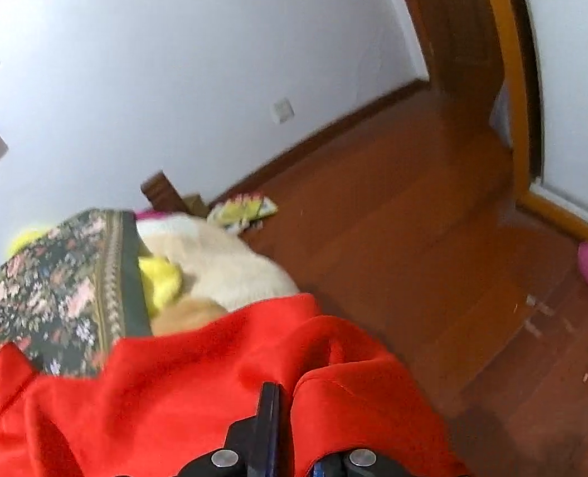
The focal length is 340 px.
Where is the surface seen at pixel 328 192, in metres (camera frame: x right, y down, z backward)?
(0.134, -0.183, -1.329)

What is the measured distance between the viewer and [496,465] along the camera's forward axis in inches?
18.40

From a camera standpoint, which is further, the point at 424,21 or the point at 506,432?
the point at 424,21

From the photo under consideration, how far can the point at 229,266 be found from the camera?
1.491ft

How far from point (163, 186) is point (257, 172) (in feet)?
2.754

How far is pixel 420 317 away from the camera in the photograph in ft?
2.582

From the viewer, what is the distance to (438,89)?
1.650 m

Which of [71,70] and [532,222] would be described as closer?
[532,222]

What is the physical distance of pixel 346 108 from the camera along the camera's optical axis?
65.52 inches

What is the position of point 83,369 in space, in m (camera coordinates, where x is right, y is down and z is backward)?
(-0.203, 0.117, -0.265)

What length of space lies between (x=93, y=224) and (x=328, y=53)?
1359 mm

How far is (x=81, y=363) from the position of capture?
0.898 feet

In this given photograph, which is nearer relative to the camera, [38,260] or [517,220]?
[38,260]

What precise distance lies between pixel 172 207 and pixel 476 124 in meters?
1.275

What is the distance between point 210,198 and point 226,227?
0.845 feet

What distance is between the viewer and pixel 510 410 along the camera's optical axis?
21.01 inches

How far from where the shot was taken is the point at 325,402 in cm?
8.9
